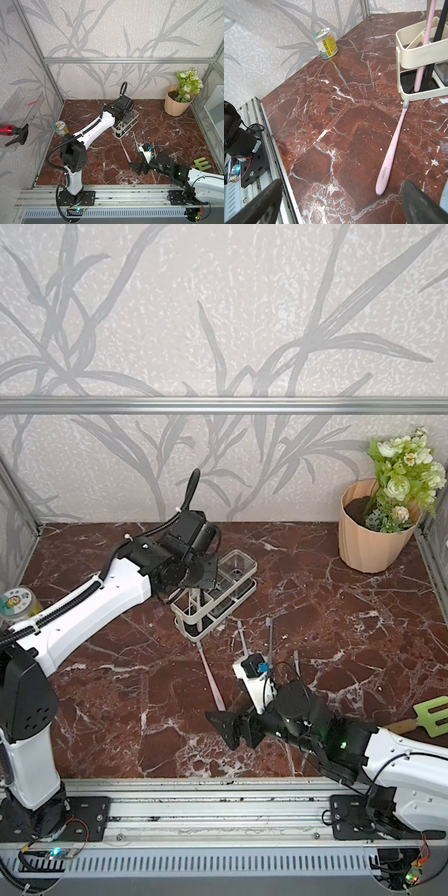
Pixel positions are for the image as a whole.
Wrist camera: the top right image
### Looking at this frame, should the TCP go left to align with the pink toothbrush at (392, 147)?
no

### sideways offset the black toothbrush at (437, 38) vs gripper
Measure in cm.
15.8 cm right

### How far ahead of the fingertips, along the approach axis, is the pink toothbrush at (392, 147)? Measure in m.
0.115 m

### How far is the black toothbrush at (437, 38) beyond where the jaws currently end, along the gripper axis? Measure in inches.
6.9 in

